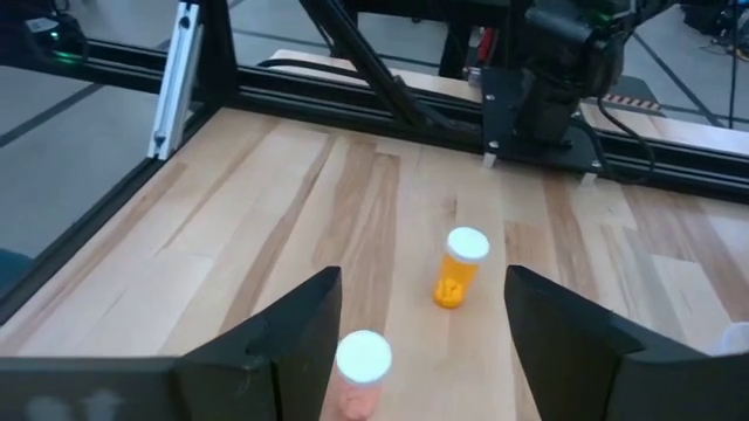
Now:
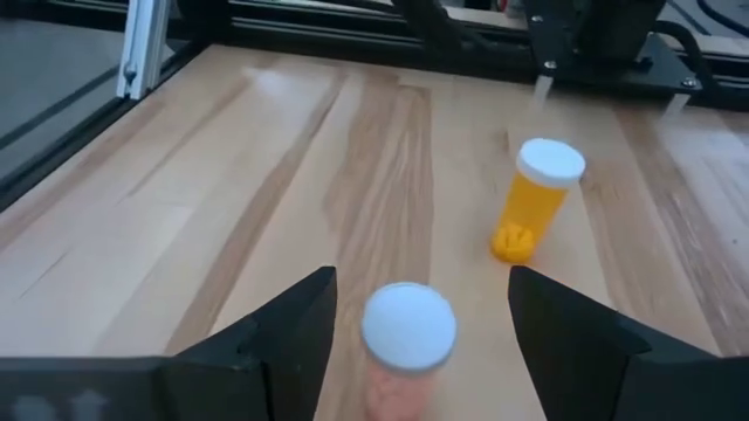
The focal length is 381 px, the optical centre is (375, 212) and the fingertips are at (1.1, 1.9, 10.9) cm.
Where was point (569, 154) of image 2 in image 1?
[480, 241]
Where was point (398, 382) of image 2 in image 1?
[358, 391]
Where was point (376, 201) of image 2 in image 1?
[352, 257]
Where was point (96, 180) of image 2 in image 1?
[137, 235]
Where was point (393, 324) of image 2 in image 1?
[354, 357]
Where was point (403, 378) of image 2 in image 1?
[361, 388]
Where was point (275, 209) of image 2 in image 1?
[276, 261]
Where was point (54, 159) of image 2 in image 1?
[102, 215]
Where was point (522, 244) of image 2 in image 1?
[453, 295]
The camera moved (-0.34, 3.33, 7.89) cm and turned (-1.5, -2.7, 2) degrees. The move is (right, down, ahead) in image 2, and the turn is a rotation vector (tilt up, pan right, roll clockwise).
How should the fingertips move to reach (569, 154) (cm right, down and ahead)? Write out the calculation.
In image 1: (480, 241)
Lens distortion: small
Corrected for the turn = (480, 241) rotated by (1.5, 2.7, -2) degrees = (500, 227)
Parallax in y = 227 - 154 = 73 px
Pixels from centre = 227 - 212 = 15 px
Depth = (focal length * move down - pixels from centre * move ahead) / parallax = (381 * 3.33 - 15 * 7.89) / 73 = (1268.73 - 118.35) / 73 = 1150.38 / 73 = 15.8 cm
Right of the camera = (x - centre x) * depth / focal length = (569 - 375) * 15.8 / 381 = 8.0 cm
Down from the camera = (y - centre y) * depth / focal length = (154 - 212) * 15.8 / 381 = -2.4 cm
From the fingertips = (right, down, depth) - fingertips = (8.0, -2.4, 15.8) - (1.1, 1.9, 10.9) = (6.9, -4.3, 4.9) cm
Would the fingertips close on that exact spot? no
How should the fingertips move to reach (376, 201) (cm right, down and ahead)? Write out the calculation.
In image 1: (352, 257)
Lens distortion: small
Corrected for the turn = (352, 257) rotated by (1.5, 2.7, -2) degrees = (371, 247)
Parallax in y = 247 - 201 = 46 px
Pixels from centre = 247 - 212 = 35 px
Depth = (focal length * move down - pixels from centre * move ahead) / parallax = (381 * 3.33 - 35 * 7.89) / 46 = (1268.73 - 276.15) / 46 = 992.58 / 46 = 21.6 cm
Right of the camera = (x - centre x) * depth / focal length = (376 - 375) * 21.6 / 381 = 0.1 cm
Down from the camera = (y - centre y) * depth / focal length = (201 - 212) * 21.6 / 381 = -0.6 cm
From the fingertips = (right, down, depth) - fingertips = (0.1, -0.6, 21.6) - (1.1, 1.9, 10.9) = (-1.0, -2.5, 10.7) cm
Would the fingertips close on that exact spot? no
